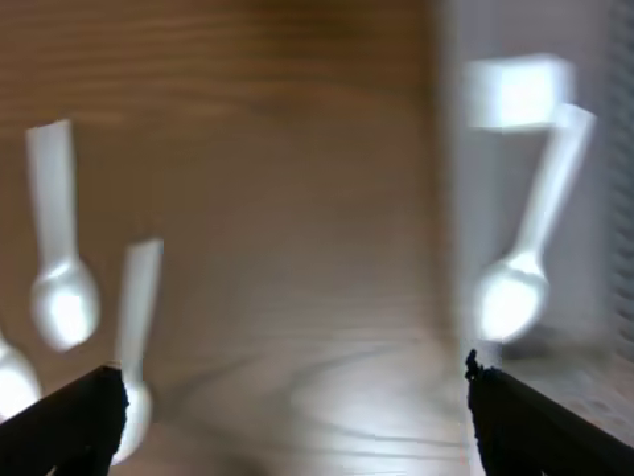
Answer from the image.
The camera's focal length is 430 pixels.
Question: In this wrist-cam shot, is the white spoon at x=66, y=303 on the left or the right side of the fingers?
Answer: Left.

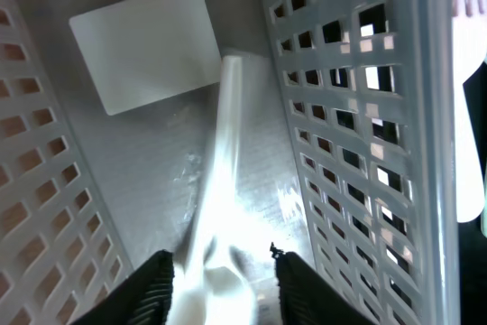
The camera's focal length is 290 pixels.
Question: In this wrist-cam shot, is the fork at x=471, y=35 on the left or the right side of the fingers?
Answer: Right.

